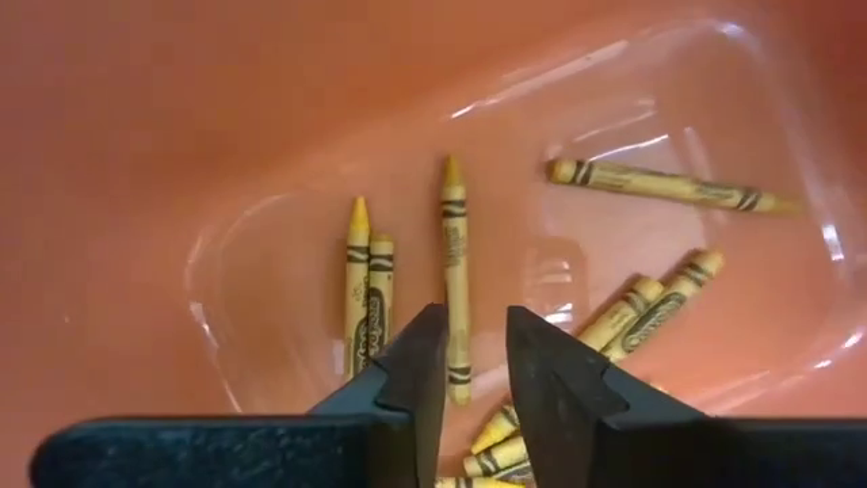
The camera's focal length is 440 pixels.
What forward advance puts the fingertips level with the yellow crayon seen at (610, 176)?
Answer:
60 mm.
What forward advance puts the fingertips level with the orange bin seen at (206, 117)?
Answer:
21 mm.
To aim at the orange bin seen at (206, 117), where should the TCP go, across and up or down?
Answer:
70 mm to the left, 49 mm up.
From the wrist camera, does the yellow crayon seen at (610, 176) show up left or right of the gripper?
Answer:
Right.
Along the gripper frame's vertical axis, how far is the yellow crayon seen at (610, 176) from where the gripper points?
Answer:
26 mm up.
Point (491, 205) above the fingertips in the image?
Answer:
Yes.
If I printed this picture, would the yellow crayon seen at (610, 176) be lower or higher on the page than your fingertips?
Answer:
Higher.
